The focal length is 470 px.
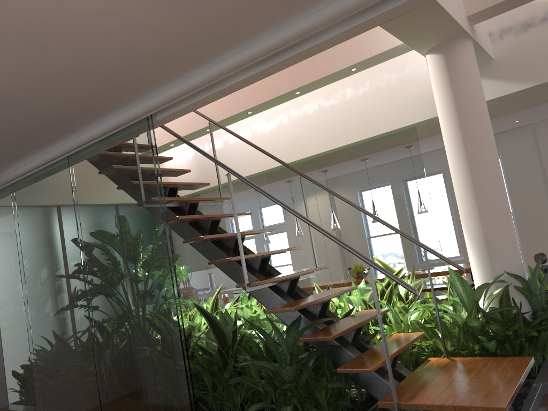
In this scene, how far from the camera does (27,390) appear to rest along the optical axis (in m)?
3.97

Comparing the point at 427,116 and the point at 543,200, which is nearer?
the point at 427,116

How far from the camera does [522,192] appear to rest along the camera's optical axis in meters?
8.04

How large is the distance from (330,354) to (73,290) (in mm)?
1940

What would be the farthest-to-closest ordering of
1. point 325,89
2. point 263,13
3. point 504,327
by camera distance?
point 325,89 > point 504,327 > point 263,13

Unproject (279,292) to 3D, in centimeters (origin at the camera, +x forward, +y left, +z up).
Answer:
(300, -3, -55)

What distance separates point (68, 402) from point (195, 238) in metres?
1.68

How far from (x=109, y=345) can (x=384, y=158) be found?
296cm

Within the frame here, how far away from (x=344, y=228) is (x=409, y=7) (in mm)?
3047

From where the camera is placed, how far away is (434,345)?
3.12m

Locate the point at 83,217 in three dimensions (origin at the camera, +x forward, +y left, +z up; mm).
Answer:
(3355, 1349, -81)

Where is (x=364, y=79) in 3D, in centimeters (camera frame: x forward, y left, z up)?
(457, -87, 121)

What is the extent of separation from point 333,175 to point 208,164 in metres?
1.69

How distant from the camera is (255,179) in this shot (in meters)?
5.59

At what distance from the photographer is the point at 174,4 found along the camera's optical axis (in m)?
1.85

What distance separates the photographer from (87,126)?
3071 millimetres

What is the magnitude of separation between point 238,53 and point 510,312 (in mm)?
2252

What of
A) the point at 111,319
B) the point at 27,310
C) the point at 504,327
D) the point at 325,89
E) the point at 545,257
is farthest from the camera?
the point at 325,89

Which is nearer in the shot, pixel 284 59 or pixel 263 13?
pixel 263 13

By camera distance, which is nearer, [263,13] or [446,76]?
[263,13]

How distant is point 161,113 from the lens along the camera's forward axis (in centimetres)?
293

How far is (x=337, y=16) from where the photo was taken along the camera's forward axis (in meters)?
2.04

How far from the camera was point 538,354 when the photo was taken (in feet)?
9.85
